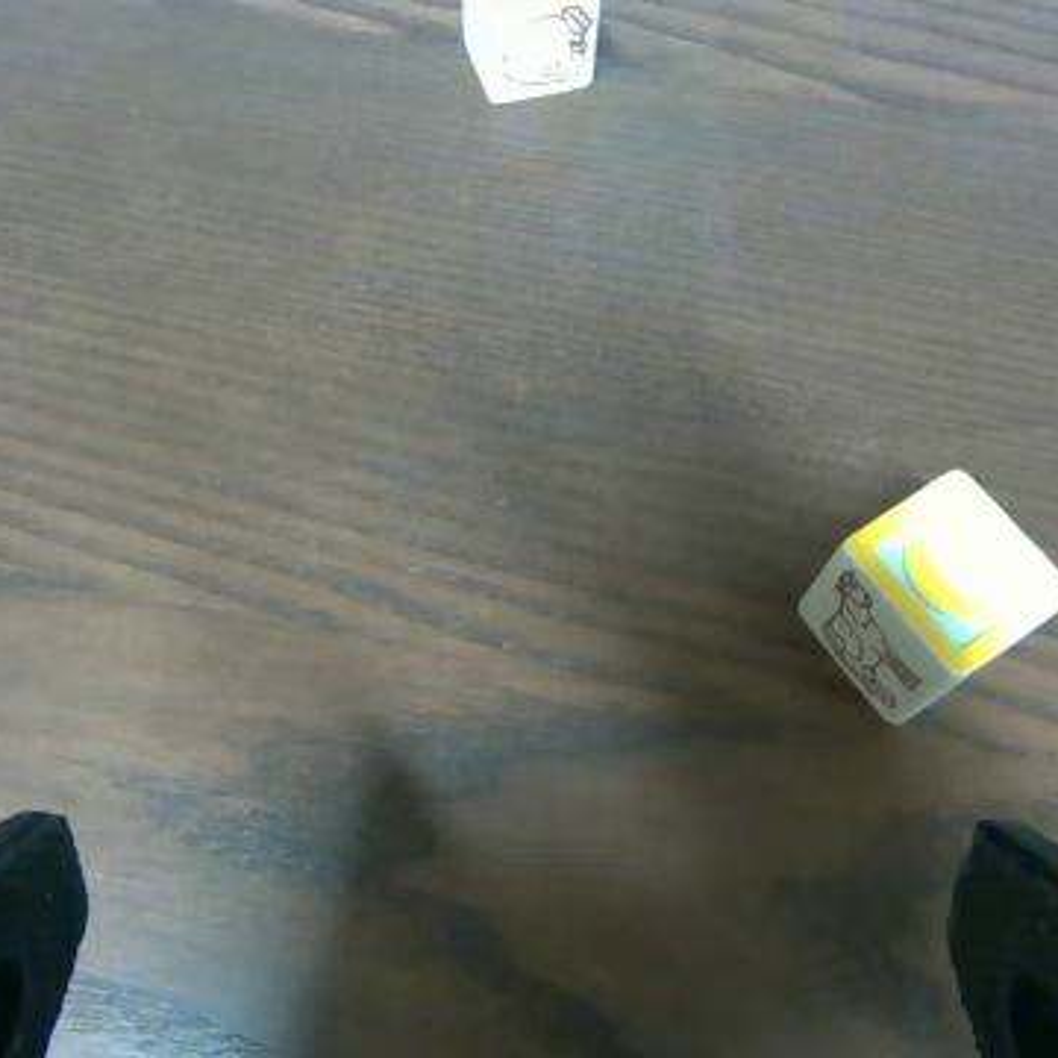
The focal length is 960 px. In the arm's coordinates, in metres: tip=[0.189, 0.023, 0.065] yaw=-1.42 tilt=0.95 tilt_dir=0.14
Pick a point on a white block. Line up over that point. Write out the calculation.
White block: at (936, 589)
Where the gripper would land: (492, 943)
Error right in the image: about 0.075 m
Error up in the image: about 0.053 m
Image right, in the arm's axes = (cos(yaw), sin(yaw)) = (cos(-1.42), sin(-1.42)) = (0.150, -0.989)
Image up, in the arm's axes = (-sin(yaw), cos(yaw)) = (0.989, 0.150)
Move = error right * image right + error up * image up = 0.075 * (0.150, -0.989) + 0.053 * (0.989, 0.150) = (0.064, -0.066) m
Goal = tip + move = (0.189, 0.023) + (0.064, -0.066) = (0.253, -0.043) m
Length of the move = sqrt(0.064^2 + (-0.066)^2) = 0.092 m
Lined up before moving (within 0.02 m)? 0.092 >= 0.02, so no
